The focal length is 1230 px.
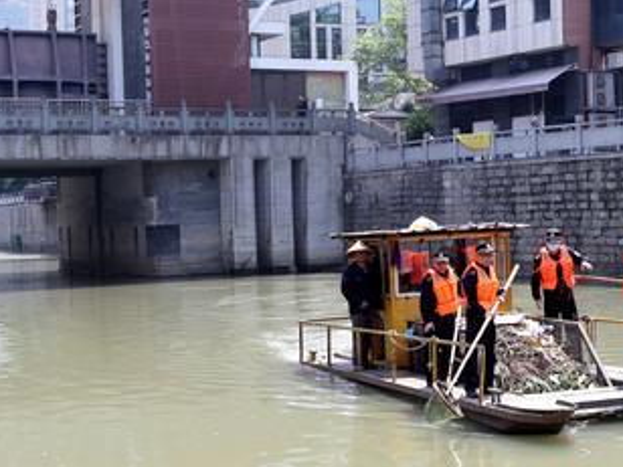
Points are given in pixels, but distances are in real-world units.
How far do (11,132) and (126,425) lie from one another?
84.1 feet

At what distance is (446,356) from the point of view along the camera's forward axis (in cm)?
1428

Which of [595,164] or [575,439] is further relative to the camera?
[595,164]

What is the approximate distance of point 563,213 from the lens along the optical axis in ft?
112

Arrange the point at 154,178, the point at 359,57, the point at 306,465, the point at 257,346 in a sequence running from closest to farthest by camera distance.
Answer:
the point at 306,465 < the point at 257,346 < the point at 154,178 < the point at 359,57

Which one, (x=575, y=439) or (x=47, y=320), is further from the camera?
(x=47, y=320)

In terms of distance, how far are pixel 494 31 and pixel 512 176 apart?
14.4m

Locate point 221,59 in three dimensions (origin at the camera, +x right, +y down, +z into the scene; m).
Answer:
(-3.28, -6.36, 44.79)

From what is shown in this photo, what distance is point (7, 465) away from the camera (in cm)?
1248

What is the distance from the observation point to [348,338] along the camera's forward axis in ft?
72.3

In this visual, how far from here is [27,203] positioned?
72874 millimetres

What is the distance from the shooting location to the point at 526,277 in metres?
35.2

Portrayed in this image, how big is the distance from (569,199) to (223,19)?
16472 mm

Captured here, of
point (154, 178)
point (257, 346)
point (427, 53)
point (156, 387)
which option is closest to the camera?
point (156, 387)

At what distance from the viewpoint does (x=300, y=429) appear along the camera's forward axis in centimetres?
1367

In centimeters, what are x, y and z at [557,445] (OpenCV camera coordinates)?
(243, 210, 1209)

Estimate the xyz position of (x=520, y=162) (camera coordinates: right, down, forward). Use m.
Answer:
(6.13, -2.07, 35.61)

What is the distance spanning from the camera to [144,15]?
4393 centimetres

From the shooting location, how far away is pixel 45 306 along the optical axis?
32345 millimetres

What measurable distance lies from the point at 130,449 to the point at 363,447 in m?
2.46

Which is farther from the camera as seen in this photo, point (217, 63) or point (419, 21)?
point (419, 21)

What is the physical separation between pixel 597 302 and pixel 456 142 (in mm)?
11464

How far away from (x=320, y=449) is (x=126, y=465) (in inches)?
77.0
